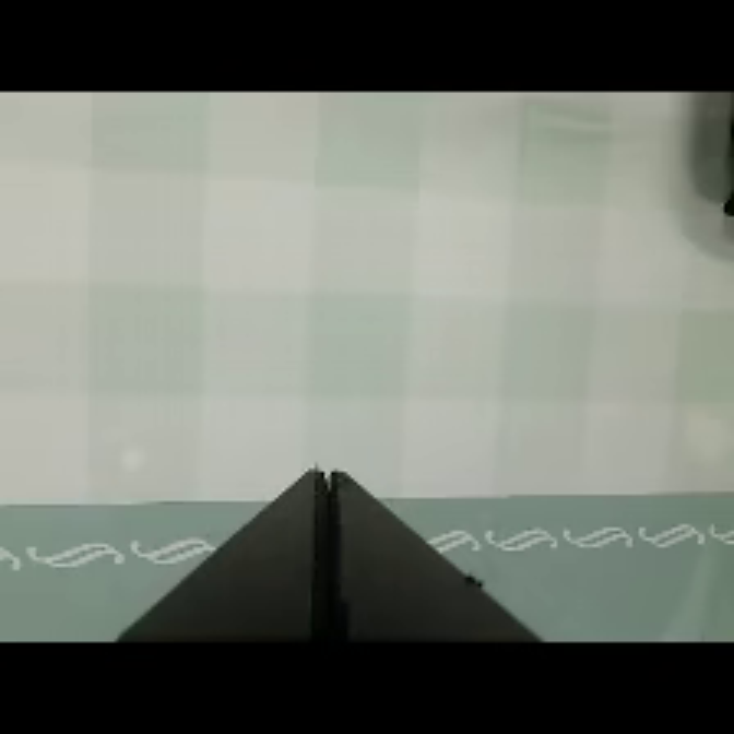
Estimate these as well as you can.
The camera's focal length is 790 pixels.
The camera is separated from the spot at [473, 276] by 30.9 centimeters.
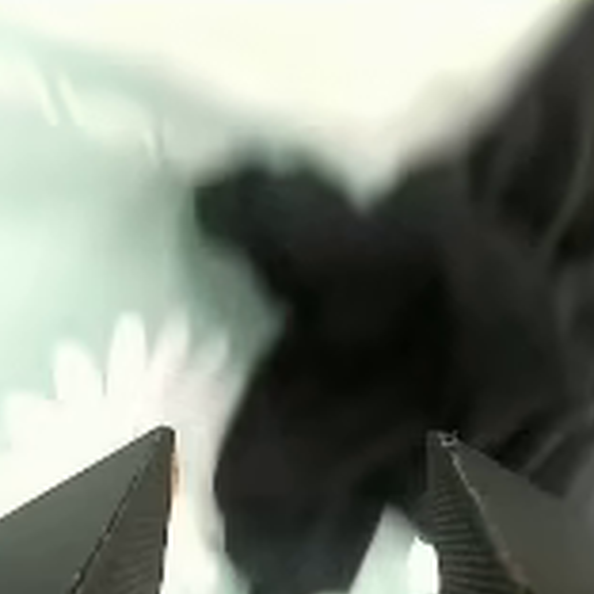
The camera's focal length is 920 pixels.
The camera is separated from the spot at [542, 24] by 41.2 centimeters.
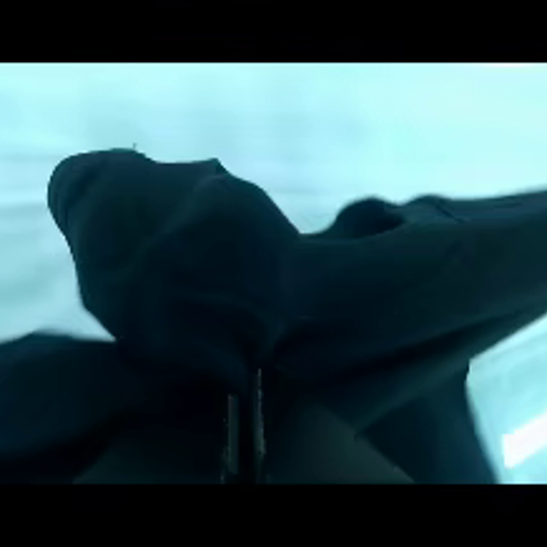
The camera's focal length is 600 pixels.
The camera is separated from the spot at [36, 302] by 30.4 centimeters.
